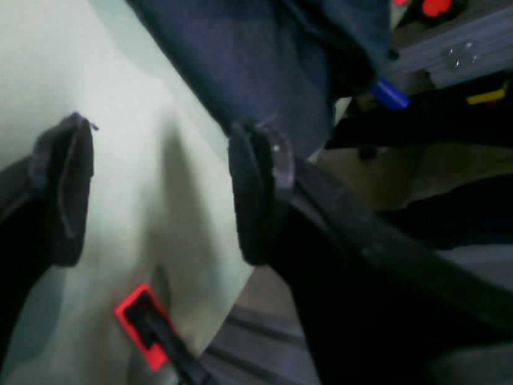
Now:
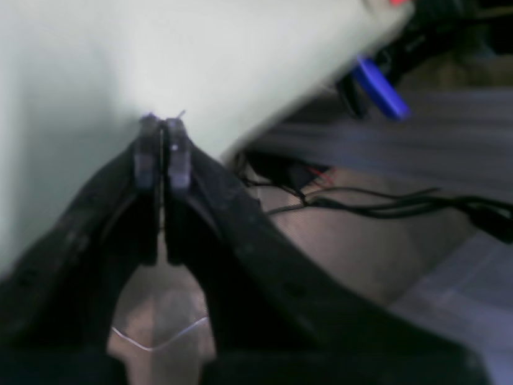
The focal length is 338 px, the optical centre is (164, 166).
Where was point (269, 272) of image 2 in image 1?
on the gripper
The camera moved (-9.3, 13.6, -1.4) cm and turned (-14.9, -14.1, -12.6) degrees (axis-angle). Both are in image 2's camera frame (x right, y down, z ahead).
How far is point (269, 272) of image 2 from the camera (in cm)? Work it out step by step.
Match in image 1: it moves with the camera, so can't triangulate
Depth ≈ 6.1 cm
